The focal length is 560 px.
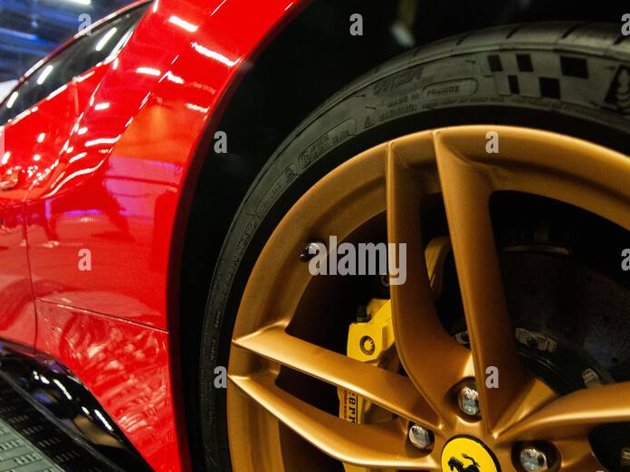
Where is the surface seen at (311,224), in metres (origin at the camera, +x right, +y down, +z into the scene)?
(0.00, -0.01, 0.89)

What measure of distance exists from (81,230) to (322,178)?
2.39 feet

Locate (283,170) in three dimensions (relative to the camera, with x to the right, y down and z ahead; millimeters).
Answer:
(-47, -102, 938)

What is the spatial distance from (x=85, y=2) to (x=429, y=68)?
14.8 metres

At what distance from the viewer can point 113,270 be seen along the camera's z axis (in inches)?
49.1

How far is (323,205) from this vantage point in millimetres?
863

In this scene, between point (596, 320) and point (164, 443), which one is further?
point (164, 443)

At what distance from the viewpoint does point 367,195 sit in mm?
839

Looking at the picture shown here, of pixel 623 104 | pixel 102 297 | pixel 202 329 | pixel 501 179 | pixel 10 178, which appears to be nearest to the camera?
pixel 623 104

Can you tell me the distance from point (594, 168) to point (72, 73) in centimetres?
189

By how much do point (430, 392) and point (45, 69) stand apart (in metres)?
2.26

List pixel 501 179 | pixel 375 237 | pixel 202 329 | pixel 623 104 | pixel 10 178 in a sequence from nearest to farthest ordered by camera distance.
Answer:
pixel 623 104, pixel 501 179, pixel 375 237, pixel 202 329, pixel 10 178

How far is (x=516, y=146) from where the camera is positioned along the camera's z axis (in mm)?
651

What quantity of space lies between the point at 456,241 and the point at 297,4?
17.3 inches

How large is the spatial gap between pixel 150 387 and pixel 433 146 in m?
0.80

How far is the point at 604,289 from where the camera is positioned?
759 millimetres

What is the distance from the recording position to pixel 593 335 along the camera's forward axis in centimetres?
76

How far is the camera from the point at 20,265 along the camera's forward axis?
174cm

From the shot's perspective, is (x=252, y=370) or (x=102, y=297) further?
(x=102, y=297)

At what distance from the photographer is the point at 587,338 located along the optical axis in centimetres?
76

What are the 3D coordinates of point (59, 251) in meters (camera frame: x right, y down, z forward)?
(-0.64, 0.05, 1.47)

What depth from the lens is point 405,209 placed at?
77 cm

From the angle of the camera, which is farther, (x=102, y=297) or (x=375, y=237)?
(x=102, y=297)
